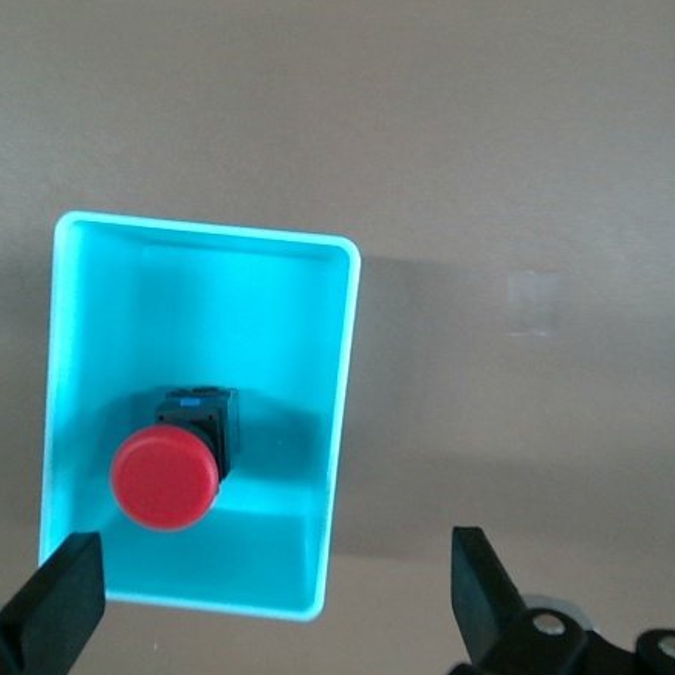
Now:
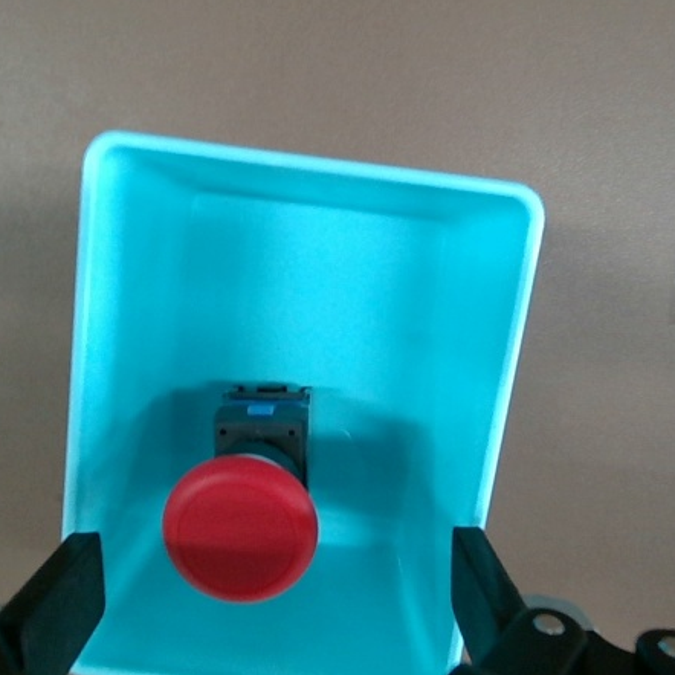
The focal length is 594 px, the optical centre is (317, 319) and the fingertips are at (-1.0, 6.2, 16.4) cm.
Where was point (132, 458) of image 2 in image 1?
[96, 442]
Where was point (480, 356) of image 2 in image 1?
[334, 357]
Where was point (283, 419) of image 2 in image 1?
[205, 408]
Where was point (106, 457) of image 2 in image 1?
[74, 436]
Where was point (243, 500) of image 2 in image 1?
[162, 455]
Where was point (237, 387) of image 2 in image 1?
[179, 389]
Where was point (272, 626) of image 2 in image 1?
[199, 563]
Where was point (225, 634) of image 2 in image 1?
[163, 568]
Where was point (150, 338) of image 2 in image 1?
[110, 353]
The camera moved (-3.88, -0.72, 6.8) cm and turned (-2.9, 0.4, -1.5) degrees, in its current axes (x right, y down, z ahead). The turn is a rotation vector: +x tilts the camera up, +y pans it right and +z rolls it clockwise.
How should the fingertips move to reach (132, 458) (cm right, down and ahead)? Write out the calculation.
Same point in image 1: (96, 442)
Lens distortion: small
Without the rotation = (96, 442) rotated by (2.9, -0.4, 1.5) degrees = (91, 405)
Shift in y = 405 - 458 = -53 px
Pixels from centre = 405 - 319 = 86 px
Depth = (focal length * move down - pixels from centre * move ahead) / shift = (594 * (-0.72) - 86 * 6.8) / (-53) = (-427.68 - 584.8) / (-53) = -1012.48 / (-53) = 19.1 cm
Right of the camera = (x - centre x) * depth / focal length = (132 - 317) * 19.1 / 594 = -5.9 cm
Down from the camera = (y - centre y) * depth / focal length = (458 - 319) * 19.1 / 594 = 4.5 cm
Offset = (right, down, depth) - fingertips = (-5.9, 4.5, 19.1) - (-1.0, 6.2, 16.4) = (-4.9, -1.7, 2.7) cm
If I closed now, would that point be between the fingertips? no
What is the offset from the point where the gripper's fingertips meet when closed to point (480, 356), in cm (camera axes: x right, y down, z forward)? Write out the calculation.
Same point in image 1: (334, 357)
Lens distortion: small
Without the rotation = (334, 357) rotated by (2.9, -0.4, 1.5) degrees = (329, 327)
Shift in x = 329 - 480 = -151 px
Pixels from centre = 329 - 317 = 12 px
Depth = (focal length * move right - pixels from centre * move ahead) / shift = (594 * (-3.88) - 12 * 6.8) / (-151) = (-2304.72 - 81.6) / (-151) = -2386.32 / (-151) = 15.8 cm
Right of the camera = (x - centre x) * depth / focal length = (480 - 317) * 15.8 / 594 = 4.3 cm
Down from the camera = (y - centre y) * depth / focal length = (356 - 319) * 15.8 / 594 = 1.0 cm
Offset = (right, down, depth) - fingertips = (4.3, 1.0, 15.8) - (-1.0, 6.2, 16.4) = (5.3, -5.2, -0.6) cm
If I closed now, would that point be between the fingertips? no
